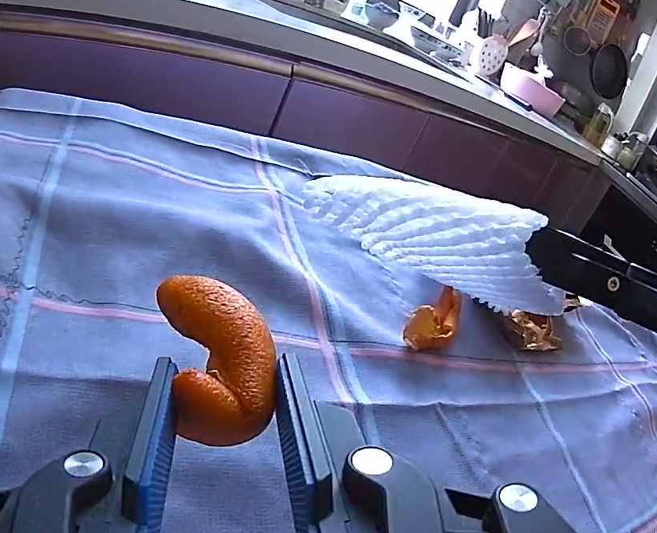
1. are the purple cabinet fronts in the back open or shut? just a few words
they're shut
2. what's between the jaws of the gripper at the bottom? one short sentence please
a curled piece of orange peel is between the jaws.
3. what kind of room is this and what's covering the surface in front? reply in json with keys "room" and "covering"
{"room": "kitchen", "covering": "blue checked cloth"}
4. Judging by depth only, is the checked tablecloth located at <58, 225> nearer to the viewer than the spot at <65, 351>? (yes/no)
No
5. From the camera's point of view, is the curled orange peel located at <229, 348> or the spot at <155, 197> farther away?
The spot at <155, 197>
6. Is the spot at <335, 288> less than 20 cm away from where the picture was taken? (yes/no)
No
